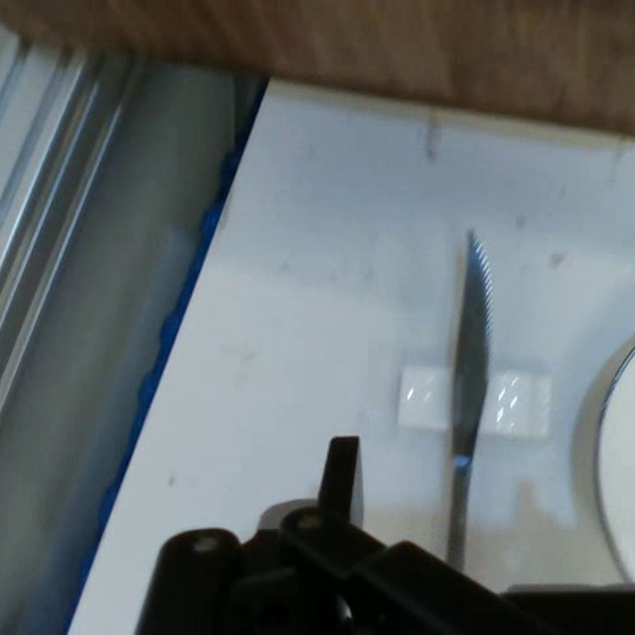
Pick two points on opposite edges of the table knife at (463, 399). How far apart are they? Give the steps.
Actual size ≈ 1.7 cm
Edges: (451, 399), (484, 401)
Size in the image = sqrt((484 - 451)^2 + (401 - 399)^2) = 33 px
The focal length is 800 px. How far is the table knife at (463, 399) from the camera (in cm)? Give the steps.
Distance = focal length * actual size / size in the image = 800 * 1.7 / 33 = 41.2 cm
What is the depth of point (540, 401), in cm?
37.8
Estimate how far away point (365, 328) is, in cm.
42.0
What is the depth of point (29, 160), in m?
0.48
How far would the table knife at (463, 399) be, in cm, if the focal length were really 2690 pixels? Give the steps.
Distance = focal length * actual size / size in the image = 2690 * 1.7 / 33 = 138.6 cm
